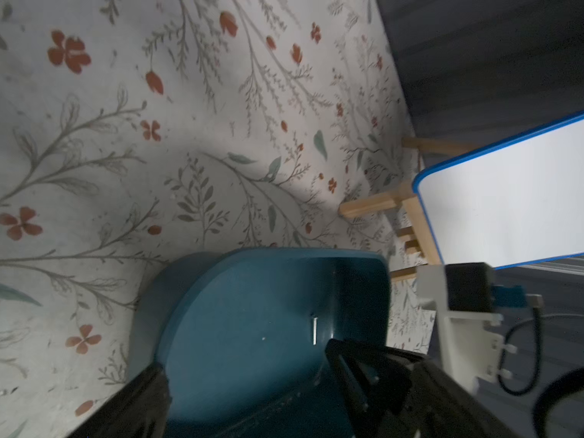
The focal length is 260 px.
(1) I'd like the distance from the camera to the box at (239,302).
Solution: 21.1 cm
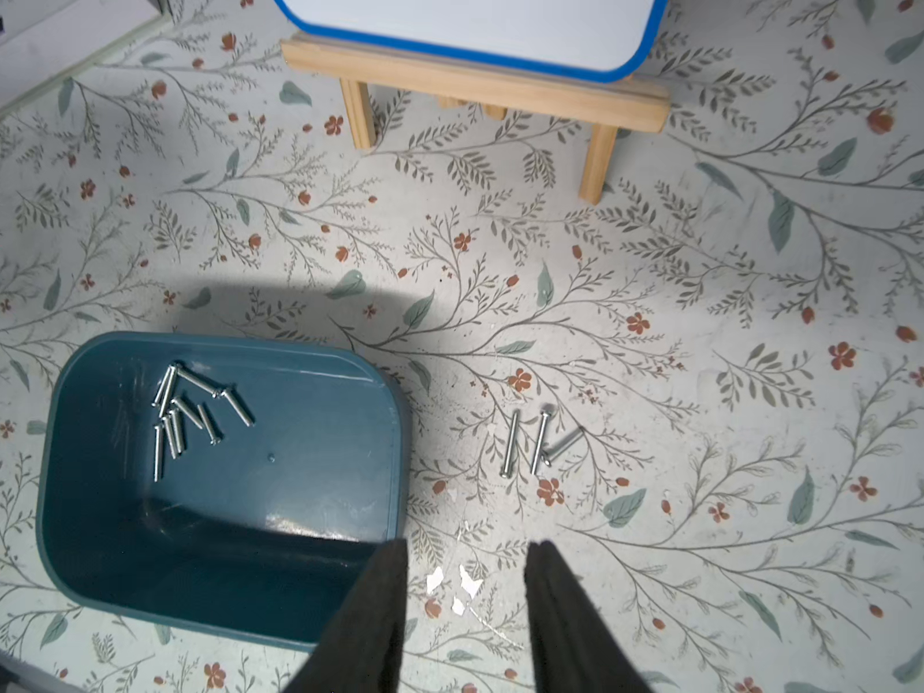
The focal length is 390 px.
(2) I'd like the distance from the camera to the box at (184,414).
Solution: 31.6 cm
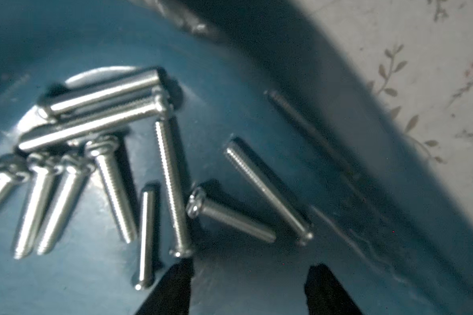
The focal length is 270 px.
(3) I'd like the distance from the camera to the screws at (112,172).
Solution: 8.3 cm
